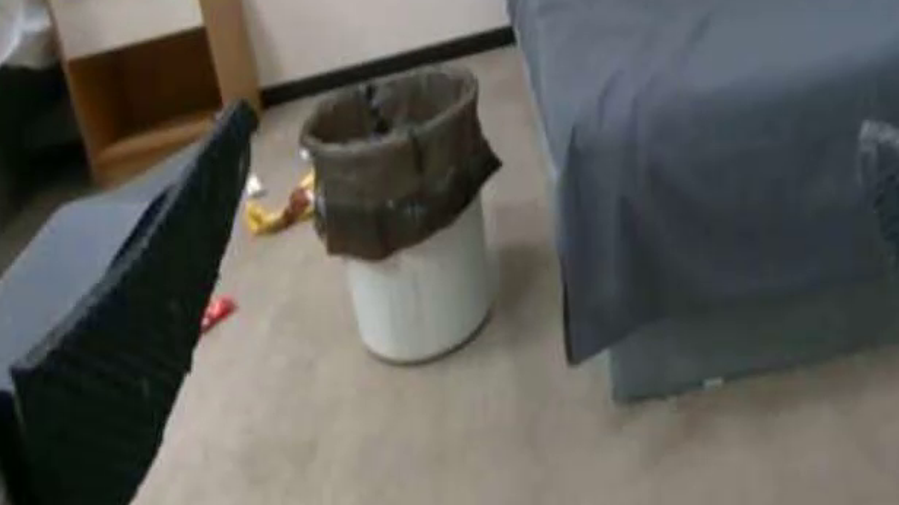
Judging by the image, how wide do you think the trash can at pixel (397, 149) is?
About 21.5 cm
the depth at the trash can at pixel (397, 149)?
About 88.4 cm
